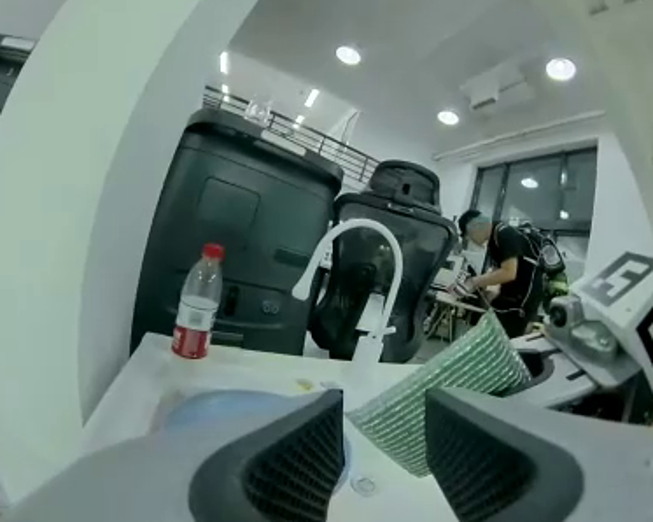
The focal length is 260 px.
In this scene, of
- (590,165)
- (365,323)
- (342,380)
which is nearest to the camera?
(342,380)

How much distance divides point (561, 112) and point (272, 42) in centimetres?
682.2

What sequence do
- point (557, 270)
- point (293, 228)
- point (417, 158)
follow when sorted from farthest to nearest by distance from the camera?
point (417, 158), point (557, 270), point (293, 228)

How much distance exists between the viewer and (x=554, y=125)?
4.076m

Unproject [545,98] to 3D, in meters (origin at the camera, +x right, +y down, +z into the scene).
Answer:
(4.599, -3.677, 3.990)

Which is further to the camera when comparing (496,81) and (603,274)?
(496,81)

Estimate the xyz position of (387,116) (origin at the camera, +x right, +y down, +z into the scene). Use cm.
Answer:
(157.2, -405.1, 668.2)

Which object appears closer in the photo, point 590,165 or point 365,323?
point 365,323

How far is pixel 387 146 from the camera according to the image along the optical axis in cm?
694.1

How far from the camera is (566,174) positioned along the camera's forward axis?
14.207 feet

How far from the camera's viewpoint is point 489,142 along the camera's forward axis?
18.945 ft

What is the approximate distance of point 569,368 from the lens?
119 millimetres

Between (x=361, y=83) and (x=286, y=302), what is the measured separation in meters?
7.032

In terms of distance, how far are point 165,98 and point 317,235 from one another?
60.3cm

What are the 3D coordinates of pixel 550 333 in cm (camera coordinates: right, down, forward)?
(17.6, 6.0, 15.9)

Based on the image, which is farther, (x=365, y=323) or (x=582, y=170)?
(x=582, y=170)

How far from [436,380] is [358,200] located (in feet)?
3.145

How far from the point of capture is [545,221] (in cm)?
474.0

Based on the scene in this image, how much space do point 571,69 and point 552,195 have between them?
2847mm

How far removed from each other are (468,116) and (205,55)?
7.409 m

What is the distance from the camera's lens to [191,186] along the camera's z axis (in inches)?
27.55

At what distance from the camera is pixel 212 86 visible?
5.791 meters

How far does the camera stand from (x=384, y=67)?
530.4 centimetres
